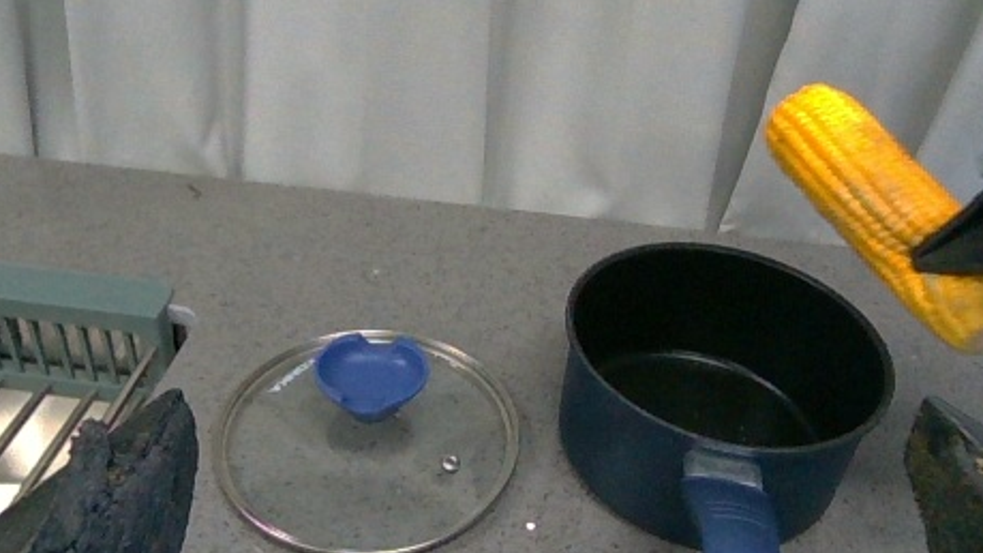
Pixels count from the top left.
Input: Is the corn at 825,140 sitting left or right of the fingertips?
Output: right
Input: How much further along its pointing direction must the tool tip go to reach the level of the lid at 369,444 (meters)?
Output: 0.292 m
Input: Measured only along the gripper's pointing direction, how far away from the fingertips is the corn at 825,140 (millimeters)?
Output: 289 mm
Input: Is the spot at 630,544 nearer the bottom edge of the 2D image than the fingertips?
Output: yes
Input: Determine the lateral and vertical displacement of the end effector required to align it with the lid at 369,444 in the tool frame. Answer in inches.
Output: 2.5 in to the left, 10.4 in down
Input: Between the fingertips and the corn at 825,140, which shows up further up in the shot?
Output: the corn at 825,140
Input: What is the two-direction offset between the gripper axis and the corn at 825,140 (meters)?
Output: 0.156 m to the right, 0.079 m down
